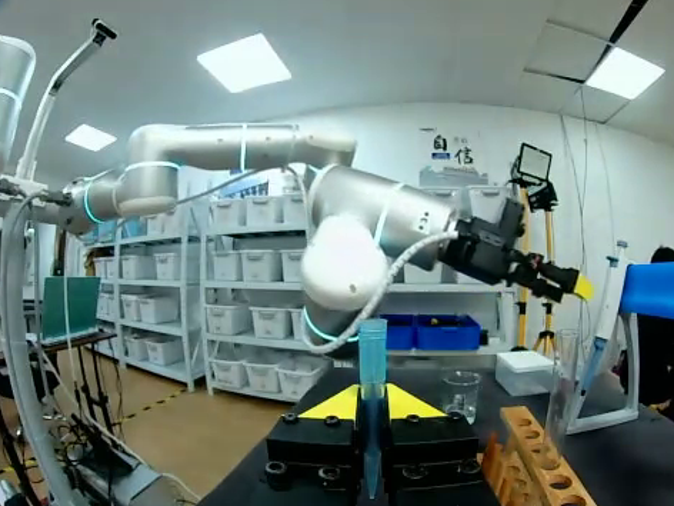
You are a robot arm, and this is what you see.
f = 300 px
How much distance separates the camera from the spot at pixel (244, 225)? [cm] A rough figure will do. 230 cm, roughly.
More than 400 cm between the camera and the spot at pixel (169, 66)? No
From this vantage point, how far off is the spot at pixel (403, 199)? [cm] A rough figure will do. Looks like 35 cm.
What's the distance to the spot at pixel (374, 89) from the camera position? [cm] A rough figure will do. That's 237 cm.
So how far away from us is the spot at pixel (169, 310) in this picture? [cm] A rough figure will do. Estimated at 266 cm.
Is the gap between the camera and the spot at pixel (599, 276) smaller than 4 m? Yes
